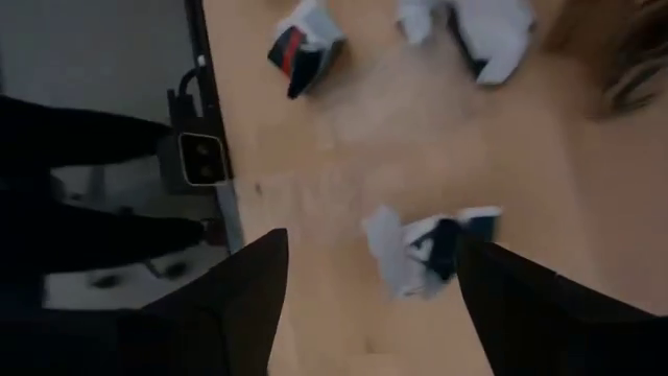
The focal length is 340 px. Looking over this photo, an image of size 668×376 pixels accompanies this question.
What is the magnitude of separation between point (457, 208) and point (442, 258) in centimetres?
4.7

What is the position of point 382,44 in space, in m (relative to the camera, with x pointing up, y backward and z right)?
(0.105, -0.245, 0.033)

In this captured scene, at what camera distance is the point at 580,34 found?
0.648ft

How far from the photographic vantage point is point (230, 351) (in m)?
0.065

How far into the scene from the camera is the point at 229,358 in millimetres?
65

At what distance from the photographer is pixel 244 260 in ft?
0.273

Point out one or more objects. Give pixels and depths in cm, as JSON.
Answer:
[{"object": "wrapper", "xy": [428, 249], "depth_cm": 19.6}]

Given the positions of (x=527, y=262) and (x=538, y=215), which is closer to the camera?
(x=527, y=262)

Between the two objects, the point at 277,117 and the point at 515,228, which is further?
the point at 277,117

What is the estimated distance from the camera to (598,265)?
197mm

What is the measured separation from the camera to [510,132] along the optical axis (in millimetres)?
214

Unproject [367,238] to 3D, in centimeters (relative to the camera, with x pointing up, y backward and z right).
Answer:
(-3.5, -24.6, 2.2)

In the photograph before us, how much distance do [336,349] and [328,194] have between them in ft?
0.390

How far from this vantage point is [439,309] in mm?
231

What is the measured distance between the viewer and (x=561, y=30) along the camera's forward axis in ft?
0.656

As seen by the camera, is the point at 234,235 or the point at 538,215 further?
the point at 234,235

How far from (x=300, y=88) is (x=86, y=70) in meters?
1.397

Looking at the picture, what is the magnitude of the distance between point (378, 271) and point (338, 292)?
1.45 inches
